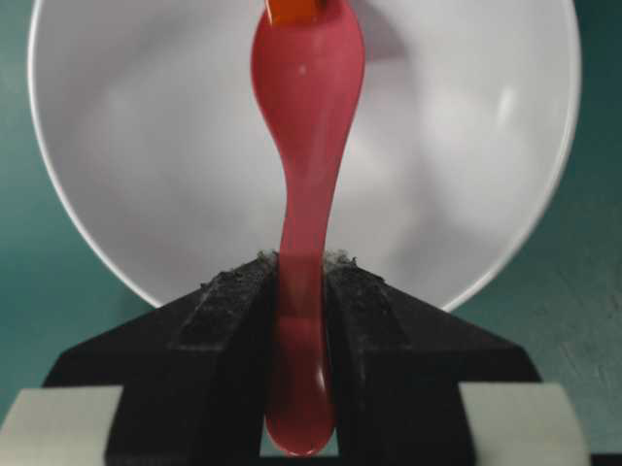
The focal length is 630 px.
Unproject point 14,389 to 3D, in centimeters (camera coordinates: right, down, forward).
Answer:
(-14.2, 7.2, 30.7)

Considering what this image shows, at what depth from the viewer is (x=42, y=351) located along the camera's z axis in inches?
11.72

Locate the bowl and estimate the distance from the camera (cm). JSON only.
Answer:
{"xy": [466, 146], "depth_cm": 20.4}

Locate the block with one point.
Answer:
(296, 11)

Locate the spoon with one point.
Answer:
[306,116]

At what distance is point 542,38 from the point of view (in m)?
0.167

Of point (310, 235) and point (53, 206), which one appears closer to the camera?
point (310, 235)

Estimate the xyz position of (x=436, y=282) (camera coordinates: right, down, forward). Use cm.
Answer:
(3.9, 1.2, 19.1)

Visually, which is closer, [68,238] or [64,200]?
[64,200]

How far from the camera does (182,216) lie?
221 mm

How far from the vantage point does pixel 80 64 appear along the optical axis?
20.0 cm

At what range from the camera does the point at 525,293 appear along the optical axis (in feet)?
0.800

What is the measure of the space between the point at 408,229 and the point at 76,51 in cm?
12.2

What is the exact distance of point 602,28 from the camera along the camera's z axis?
215mm

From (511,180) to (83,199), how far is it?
0.425 feet

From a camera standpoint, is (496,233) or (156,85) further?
(156,85)

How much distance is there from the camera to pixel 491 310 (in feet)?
0.815

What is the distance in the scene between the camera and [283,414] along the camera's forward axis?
0.495 feet

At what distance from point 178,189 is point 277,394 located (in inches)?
3.87

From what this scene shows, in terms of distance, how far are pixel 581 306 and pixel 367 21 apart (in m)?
0.133
